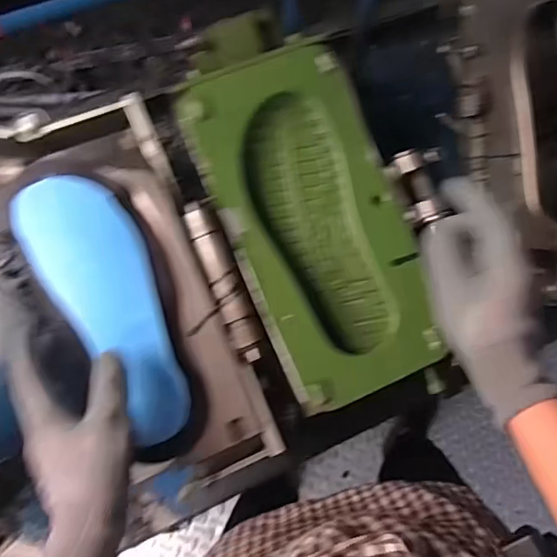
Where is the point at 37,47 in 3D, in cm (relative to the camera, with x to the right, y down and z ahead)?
(-57.2, -55.5, 129.5)

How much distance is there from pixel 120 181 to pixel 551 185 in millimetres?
543

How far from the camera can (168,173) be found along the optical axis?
0.516 m

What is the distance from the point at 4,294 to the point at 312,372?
385mm

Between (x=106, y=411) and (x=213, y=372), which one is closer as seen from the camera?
(x=106, y=411)

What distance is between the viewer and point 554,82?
637 mm

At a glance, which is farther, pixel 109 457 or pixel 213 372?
pixel 213 372

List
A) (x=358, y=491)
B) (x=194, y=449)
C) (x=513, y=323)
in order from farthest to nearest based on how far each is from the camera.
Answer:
(x=358, y=491) → (x=194, y=449) → (x=513, y=323)

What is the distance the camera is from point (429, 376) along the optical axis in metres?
0.524

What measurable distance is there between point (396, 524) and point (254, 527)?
261mm

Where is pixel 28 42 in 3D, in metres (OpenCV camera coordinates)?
(-0.589, -0.562, 1.283)

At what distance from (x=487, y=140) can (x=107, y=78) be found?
1106 mm

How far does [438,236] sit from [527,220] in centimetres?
18.3

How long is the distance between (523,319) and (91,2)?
0.455 meters

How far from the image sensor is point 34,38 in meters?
1.287

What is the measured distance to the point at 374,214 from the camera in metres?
0.526

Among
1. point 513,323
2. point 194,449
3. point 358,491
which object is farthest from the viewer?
point 358,491

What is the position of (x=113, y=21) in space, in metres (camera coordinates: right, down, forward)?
(-0.401, -0.635, 1.316)

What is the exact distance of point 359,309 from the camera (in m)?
0.548

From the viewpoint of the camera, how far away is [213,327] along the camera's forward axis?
0.502 meters

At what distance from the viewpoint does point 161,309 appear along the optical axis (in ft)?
1.558

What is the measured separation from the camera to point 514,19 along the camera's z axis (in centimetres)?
55.3

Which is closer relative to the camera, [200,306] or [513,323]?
[513,323]
